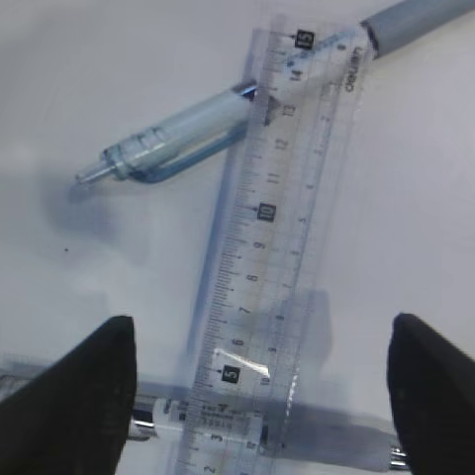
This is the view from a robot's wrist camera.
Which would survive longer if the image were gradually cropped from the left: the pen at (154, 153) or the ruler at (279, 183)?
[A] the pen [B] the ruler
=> B
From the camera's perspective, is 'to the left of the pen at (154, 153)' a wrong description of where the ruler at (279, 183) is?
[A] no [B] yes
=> B
